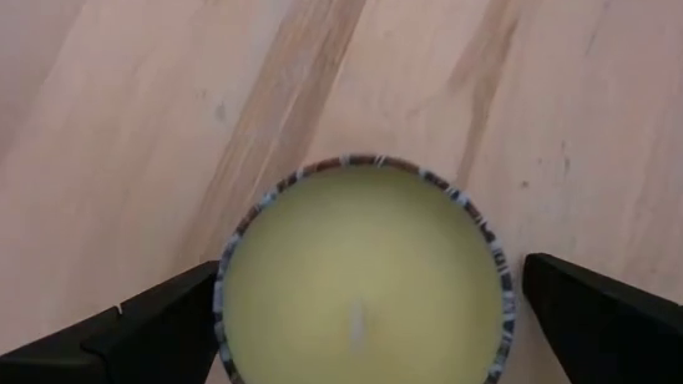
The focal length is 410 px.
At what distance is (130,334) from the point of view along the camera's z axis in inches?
2.47

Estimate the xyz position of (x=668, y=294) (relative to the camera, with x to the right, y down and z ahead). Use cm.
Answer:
(8.8, 2.8, 10.7)

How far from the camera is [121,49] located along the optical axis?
13.5cm

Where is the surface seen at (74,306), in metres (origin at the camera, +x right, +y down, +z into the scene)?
(-0.080, 0.034, 0.118)

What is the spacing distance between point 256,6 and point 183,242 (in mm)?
80

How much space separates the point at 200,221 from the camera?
121 millimetres

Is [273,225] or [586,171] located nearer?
[273,225]

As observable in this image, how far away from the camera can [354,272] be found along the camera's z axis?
8.2 cm

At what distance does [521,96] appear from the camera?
12.2cm

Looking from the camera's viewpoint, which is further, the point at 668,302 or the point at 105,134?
the point at 105,134

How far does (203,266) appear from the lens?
96 millimetres

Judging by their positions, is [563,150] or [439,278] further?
[563,150]

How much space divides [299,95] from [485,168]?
6.1 centimetres

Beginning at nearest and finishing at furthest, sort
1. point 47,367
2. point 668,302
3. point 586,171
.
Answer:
point 47,367 < point 668,302 < point 586,171

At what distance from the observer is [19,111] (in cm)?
13.3

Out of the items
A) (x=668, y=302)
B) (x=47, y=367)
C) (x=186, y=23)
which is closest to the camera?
(x=47, y=367)

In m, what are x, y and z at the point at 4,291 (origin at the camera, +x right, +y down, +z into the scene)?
(-0.103, 0.030, 0.121)

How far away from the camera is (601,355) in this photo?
0.079m

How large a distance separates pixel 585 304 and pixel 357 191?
5.3 cm

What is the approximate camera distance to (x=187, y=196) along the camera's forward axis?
123mm

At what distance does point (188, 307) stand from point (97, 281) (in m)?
0.058

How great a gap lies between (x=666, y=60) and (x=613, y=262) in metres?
0.064
